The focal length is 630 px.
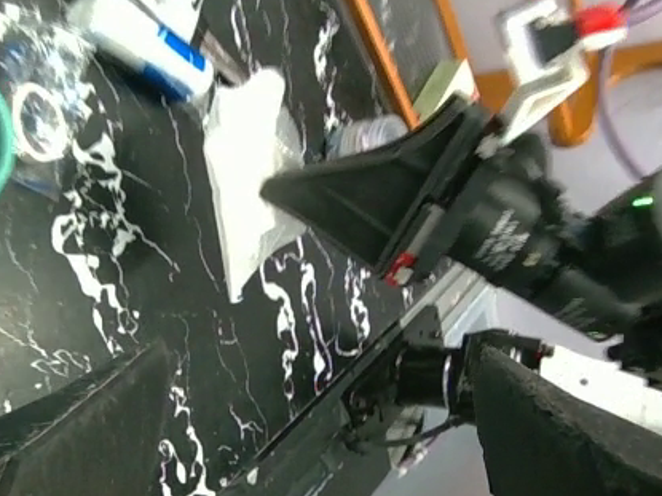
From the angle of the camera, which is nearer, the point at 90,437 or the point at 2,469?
the point at 2,469

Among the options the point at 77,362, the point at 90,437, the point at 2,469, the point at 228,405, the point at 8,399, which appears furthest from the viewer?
the point at 228,405

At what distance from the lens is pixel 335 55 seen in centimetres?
56.1

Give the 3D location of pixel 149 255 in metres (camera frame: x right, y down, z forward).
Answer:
(-0.111, 0.005, 0.382)

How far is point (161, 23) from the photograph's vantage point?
1.261 feet

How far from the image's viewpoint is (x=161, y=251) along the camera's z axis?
1.282 feet

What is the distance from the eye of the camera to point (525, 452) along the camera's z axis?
0.105 m

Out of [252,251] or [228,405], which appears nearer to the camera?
[252,251]

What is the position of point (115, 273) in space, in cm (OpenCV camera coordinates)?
(-12.5, 1.5, 36.1)

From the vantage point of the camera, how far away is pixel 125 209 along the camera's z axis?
1.209ft

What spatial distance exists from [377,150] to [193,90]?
0.417 ft

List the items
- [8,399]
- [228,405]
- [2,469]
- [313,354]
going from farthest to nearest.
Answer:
1. [313,354]
2. [228,405]
3. [8,399]
4. [2,469]

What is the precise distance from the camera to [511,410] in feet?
0.374

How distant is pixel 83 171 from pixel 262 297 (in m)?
0.169

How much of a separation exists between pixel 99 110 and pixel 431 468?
0.543 m

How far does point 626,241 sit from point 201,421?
28.3 centimetres

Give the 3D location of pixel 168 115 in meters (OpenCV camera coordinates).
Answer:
(-0.103, -0.084, 0.399)

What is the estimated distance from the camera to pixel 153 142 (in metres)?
0.389

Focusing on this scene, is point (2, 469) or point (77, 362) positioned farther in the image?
point (77, 362)

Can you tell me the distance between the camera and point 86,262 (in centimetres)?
34.6

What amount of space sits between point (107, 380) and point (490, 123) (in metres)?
0.239

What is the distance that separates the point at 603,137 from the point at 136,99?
1.863 ft

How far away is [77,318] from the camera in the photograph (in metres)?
0.340
